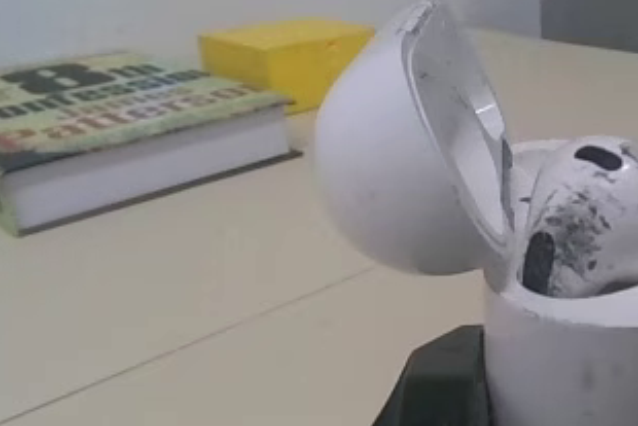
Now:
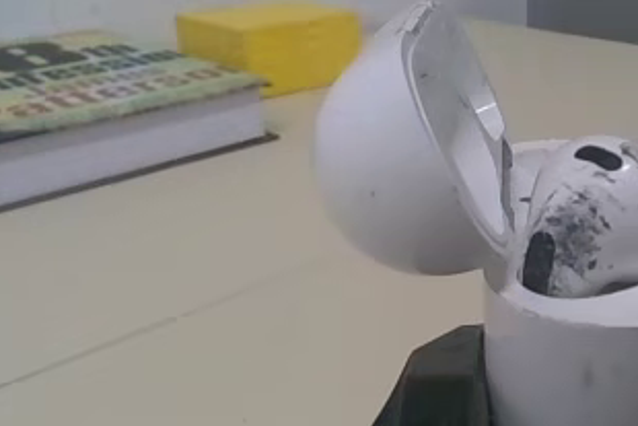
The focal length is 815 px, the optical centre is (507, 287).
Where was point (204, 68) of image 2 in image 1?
[229, 88]
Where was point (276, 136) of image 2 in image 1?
[300, 153]
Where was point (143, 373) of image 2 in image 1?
[183, 388]
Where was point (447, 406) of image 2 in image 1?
on the gripper
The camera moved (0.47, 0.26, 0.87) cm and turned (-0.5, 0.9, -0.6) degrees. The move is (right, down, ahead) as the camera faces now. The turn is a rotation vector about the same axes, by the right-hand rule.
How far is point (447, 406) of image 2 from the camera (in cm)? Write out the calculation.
Match in image 1: it moves with the camera, so can't triangulate
Depth by eye ≈ 7.2 cm
